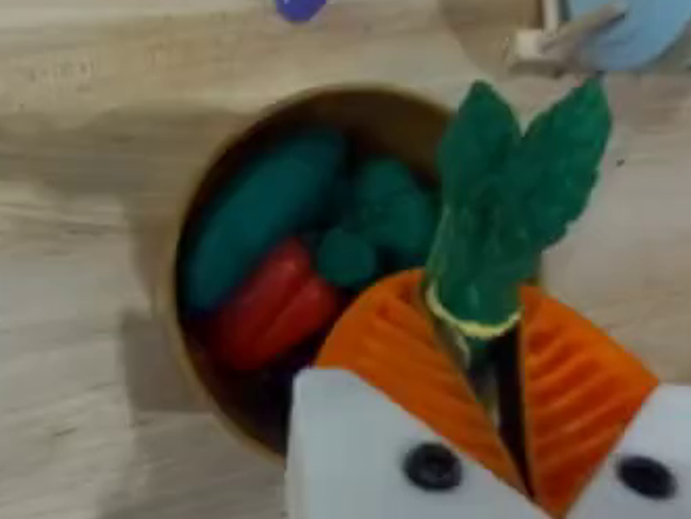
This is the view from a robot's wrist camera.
How wide is the vegetable located at <283, 306> from the gripper's point of view (centimeters)?
3.2 centimeters

The vegetable located at <283, 306> is how far from the camera (centimeters)?
29.2 centimeters

Figure out the length of the vegetable located at <283, 306>. In centimeters, please.
5.1 centimeters

